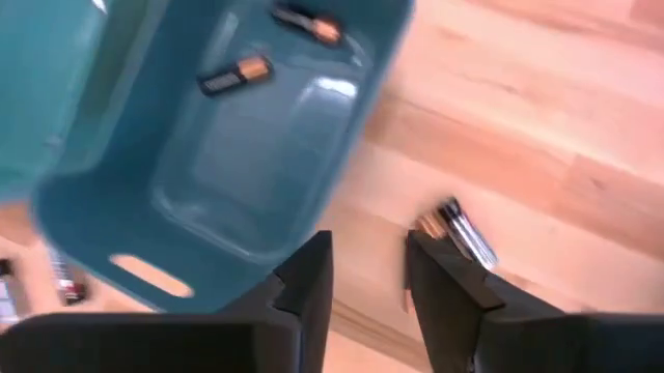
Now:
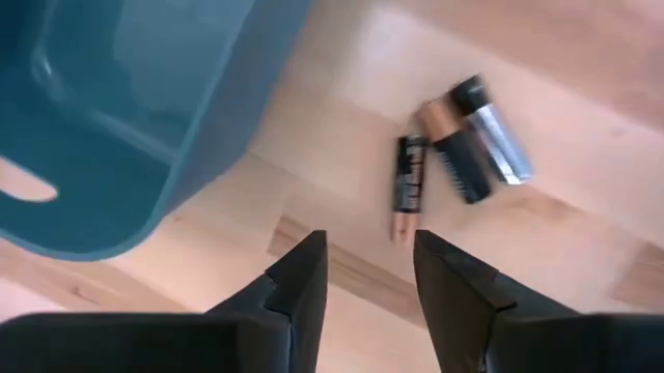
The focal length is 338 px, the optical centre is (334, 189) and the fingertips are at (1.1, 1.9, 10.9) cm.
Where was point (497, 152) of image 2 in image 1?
[472, 247]
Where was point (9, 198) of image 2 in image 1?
[165, 293]
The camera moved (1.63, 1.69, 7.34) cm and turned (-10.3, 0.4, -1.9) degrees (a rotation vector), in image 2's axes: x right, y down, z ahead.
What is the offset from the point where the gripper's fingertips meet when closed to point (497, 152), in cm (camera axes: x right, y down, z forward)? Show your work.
Match in image 1: (472, 247)
Lens distortion: small
With the camera's turn undone = (472, 247) rotated by (10.3, -0.4, 1.9) degrees = (466, 190)
Disparity in y = 190 - 152 = 38 px
Pixels from centre = 190 - 189 = 1 px
Depth = (focal length * move down - pixels from centre * move ahead) / disparity = (338 * 1.69 - 1 * 7.34) / 38 = (571.22 - 7.34) / 38 = 563.88 / 38 = 14.8 cm
Right of the camera = (x - centre x) * depth / focal length = (497 - 334) * 14.8 / 338 = 7.1 cm
Down from the camera = (y - centre y) * depth / focal length = (152 - 189) * 14.8 / 338 = -1.6 cm
From the fingertips = (right, down, depth) - fingertips = (7.1, -1.6, 14.8) - (1.1, 1.9, 10.9) = (6.0, -3.5, 3.9) cm
Would the fingertips close on that exact spot? no
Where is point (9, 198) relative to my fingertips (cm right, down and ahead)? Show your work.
Match in image 1: (165, 293)
Lens distortion: small
With the camera's turn undone = (165, 293) rotated by (10.3, -0.4, 1.9) degrees = (166, 224)
Disparity in x = 166 - 9 = 157 px
Pixels from centre = 166 - 334 = -168 px
Depth = (focal length * move right - pixels from centre * move ahead) / disparity = (338 * 1.63 - (-168) * 7.34) / 157 = (550.94 - (-1233.12)) / 157 = 1784.06 / 157 = 11.4 cm
Right of the camera = (x - centre x) * depth / focal length = (9 - 334) * 11.4 / 338 = -11.0 cm
Down from the camera = (y - centre y) * depth / focal length = (198 - 189) * 11.4 / 338 = 0.3 cm
From the fingertips = (right, down, depth) - fingertips = (-11.0, 0.3, 11.4) - (1.1, 1.9, 10.9) = (-12.1, -1.6, 0.5) cm
Would the fingertips close on that exact spot? no
